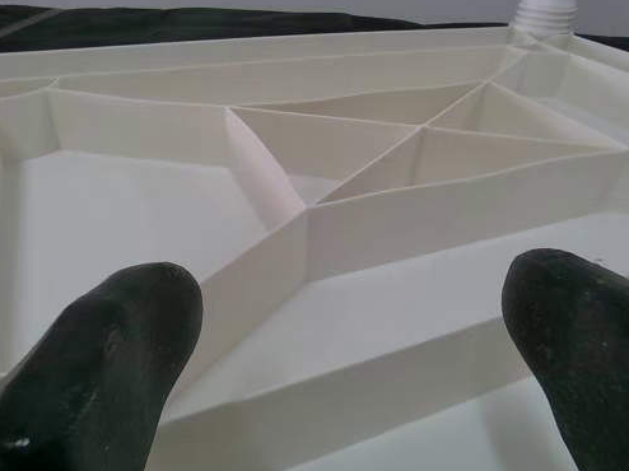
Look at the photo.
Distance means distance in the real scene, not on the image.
* **pixel (577, 283) ↔ pixel (372, 381) distance:** 6.6 centimetres
* **viewer distance to pixel (250, 336):** 17.2 centimetres
* **measured distance pixel (250, 336) to pixel (271, 194):** 6.5 centimetres
* **pixel (583, 278) to pixel (546, 168) dist:** 15.5 centimetres
* **depth reading for pixel (372, 381):** 13.4 centimetres
* **pixel (583, 278) camera depth:** 8.1 centimetres
* **depth margin pixel (271, 194) over pixel (577, 283):** 13.2 centimetres
